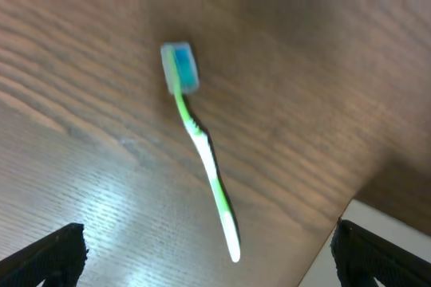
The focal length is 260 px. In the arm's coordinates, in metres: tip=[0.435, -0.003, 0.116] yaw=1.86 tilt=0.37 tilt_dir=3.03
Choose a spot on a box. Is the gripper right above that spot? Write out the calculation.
Box: pixel (402, 253)
Where the gripper would land: (180, 166)
Offset right in the picture ≈ 0.048 m
Offset up in the picture ≈ 0.008 m, after correcting for the viewing angle (in raw pixels, the point is below the landing spot)
Picture right, in the arm's axes = (cos(yaw), sin(yaw)) = (cos(1.86), sin(1.86)) = (-0.285, 0.958)
Picture up, in the arm's axes = (-sin(yaw), cos(yaw)) = (-0.958, -0.285)
Move = offset right × picture right + offset up × picture up = 0.048 × (-0.285, 0.958) + 0.008 × (-0.958, -0.285) = (-0.021, 0.044) m
New position = tip + move = (0.435, -0.003) + (-0.021, 0.044) = (0.414, 0.041) m
Length of the move = √((-0.021)² + 0.044²) = 0.049 m
Lined up (within 0.02 m)? 0.049 ≥ 0.02, so no
